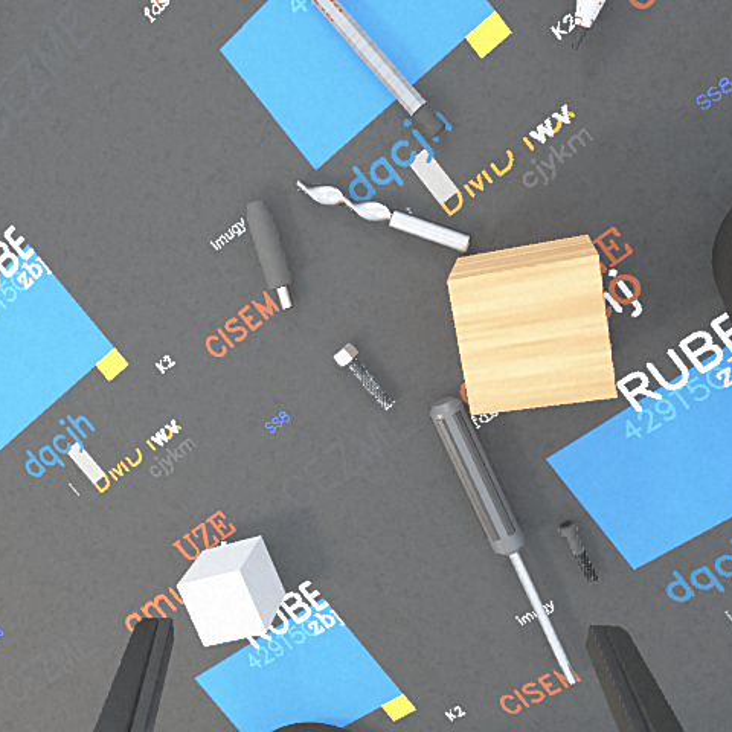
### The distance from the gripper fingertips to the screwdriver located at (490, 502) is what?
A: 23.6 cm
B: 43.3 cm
A

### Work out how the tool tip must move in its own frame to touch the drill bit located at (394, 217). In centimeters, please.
2.0 cm to the right; 0.6 cm up; 23.3 cm forward

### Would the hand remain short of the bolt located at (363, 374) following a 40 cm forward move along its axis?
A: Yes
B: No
B

